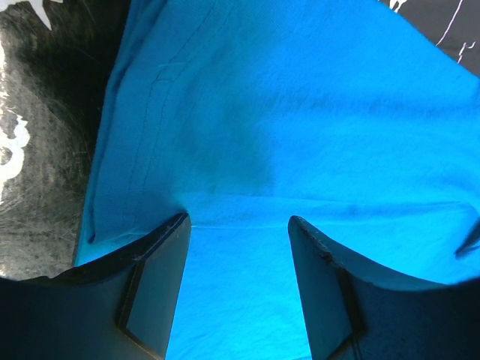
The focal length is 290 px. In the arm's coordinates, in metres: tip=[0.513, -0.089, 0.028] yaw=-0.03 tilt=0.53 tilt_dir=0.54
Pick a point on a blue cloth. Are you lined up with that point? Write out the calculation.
Blue cloth: pixel (253, 114)
Going straight down, the gripper lands at: (227, 207)
Gap right in the picture ≈ 0.015 m
Gap up in the picture ≈ 0.049 m
Picture right, in the arm's axes = (cos(yaw), sin(yaw)) = (cos(-0.03), sin(-0.03)) = (1.000, -0.030)
Picture up, in the arm's axes = (-sin(yaw), cos(yaw)) = (0.030, 1.000)
Move = gap right * picture right + gap up * picture up = 0.015 * (1.000, -0.030) + 0.049 * (0.030, 1.000) = (0.016, 0.049) m
Goal = tip + move = (0.513, -0.089) + (0.016, 0.049) = (0.529, -0.040) m
Distance to move = sqrt(0.016^2 + 0.049^2) = 0.052 m
Lined up (within 0.02 m)? 0.052 >= 0.02, so no
